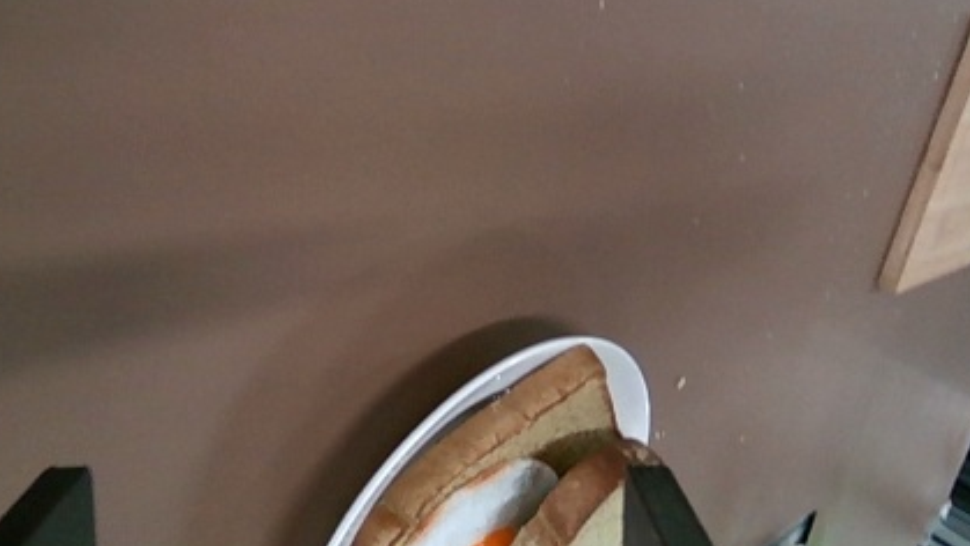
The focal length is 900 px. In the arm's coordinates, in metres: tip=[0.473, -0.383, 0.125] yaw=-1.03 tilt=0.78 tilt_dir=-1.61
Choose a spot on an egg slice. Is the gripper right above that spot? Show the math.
Egg slice: pixel (464, 537)
Where the gripper would land: (84, 205)
Gap right in the picture ~ 0.110 m
Gap up in the picture ~ -0.191 m
Picture right, in the arm's axes = (cos(yaw), sin(yaw)) = (cos(-1.03), sin(-1.03)) = (0.515, -0.857)
Picture up, in the arm's axes = (-sin(yaw), cos(yaw)) = (0.857, 0.515)
Move = gap right * picture right + gap up * picture up = 0.110 * (0.515, -0.857) + (-0.191) * (0.857, 0.515) = (-0.107, -0.193) m
Target = tip + move = (0.473, -0.383) + (-0.107, -0.193) = (0.366, -0.576) m
Length of the move = sqrt((-0.107)**2 + (-0.193)**2) = 0.221 m
Lined up (within 0.02 m)? 0.221 >= 0.02, so no
